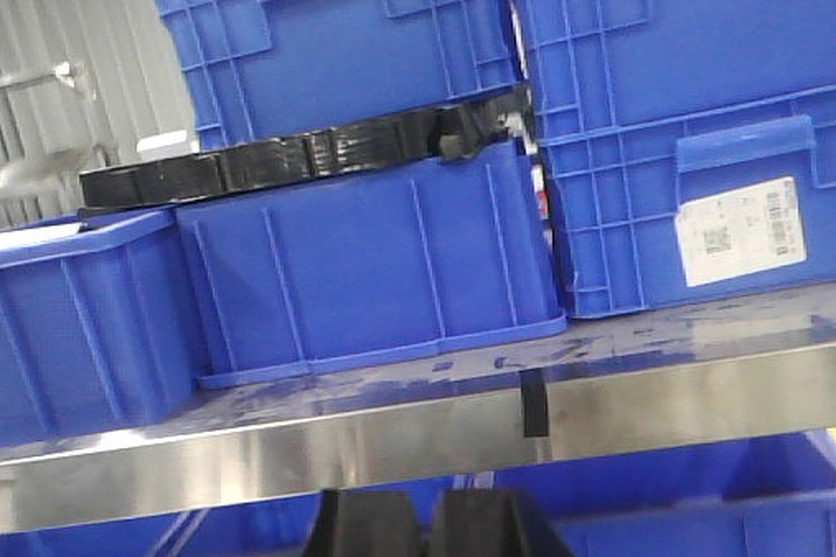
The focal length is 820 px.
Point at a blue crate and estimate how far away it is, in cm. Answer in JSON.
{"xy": [292, 46], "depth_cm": 73.5}
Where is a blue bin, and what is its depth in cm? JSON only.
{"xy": [416, 261], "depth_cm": 69.6}
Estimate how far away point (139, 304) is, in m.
0.68
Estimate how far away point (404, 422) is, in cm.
59.3
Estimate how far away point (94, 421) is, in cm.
67.6
